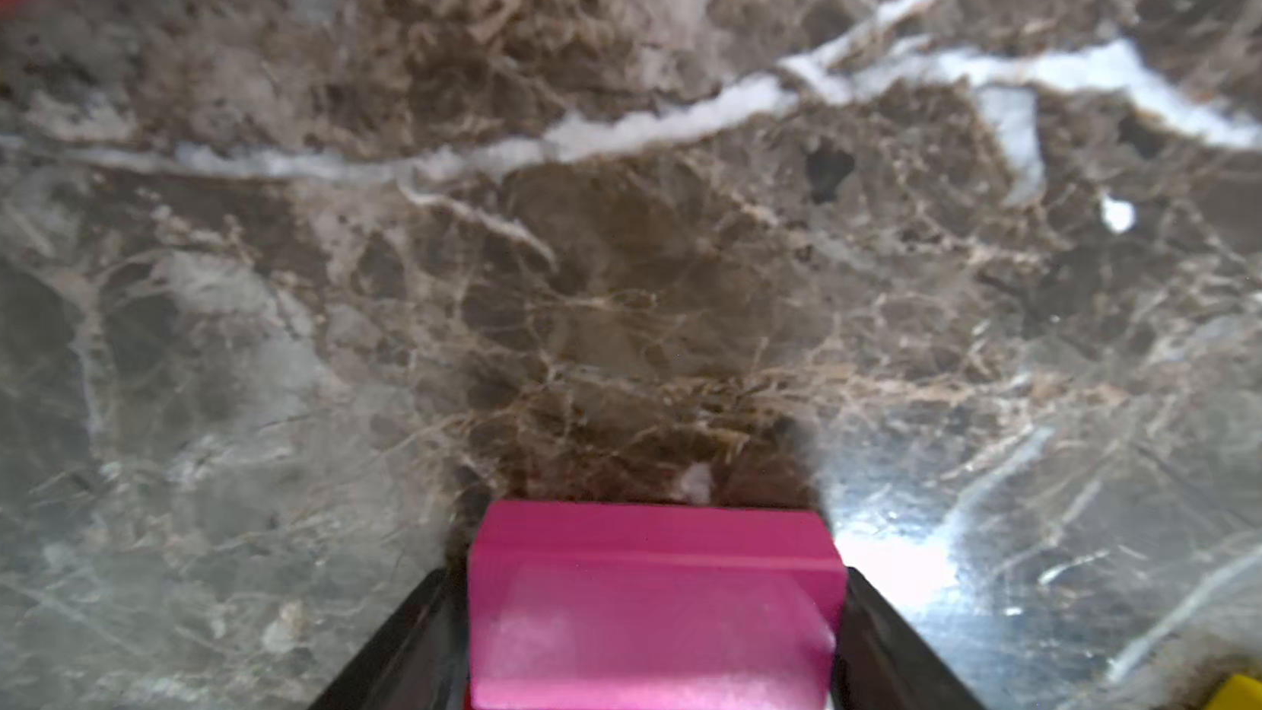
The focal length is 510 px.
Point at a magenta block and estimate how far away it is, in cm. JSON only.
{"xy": [635, 608], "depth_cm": 8.3}
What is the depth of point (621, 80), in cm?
7.8
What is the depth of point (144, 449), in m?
0.09
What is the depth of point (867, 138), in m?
0.08
